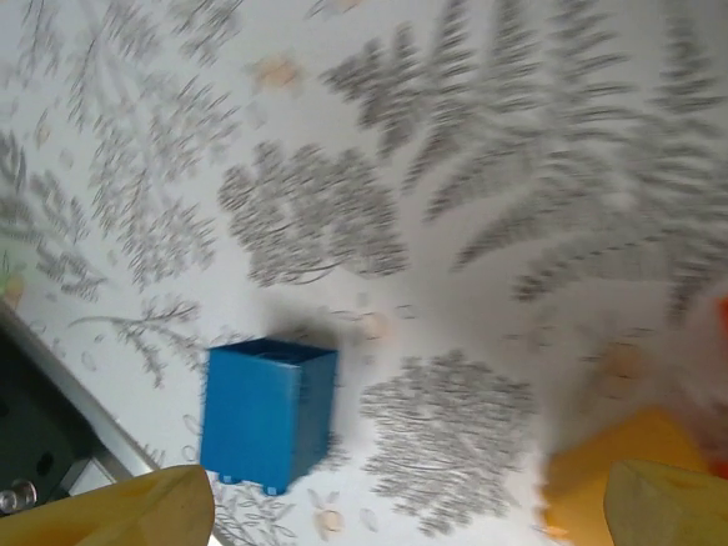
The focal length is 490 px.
Input: Which way is the single blue brick, left or right of the gripper jaws? Answer in a sentence.
Output: That's left.
Input: In gripper-forward terms, how far away is the single blue brick from the tips? Tell me briefly.
Output: About 49 mm along the axis.
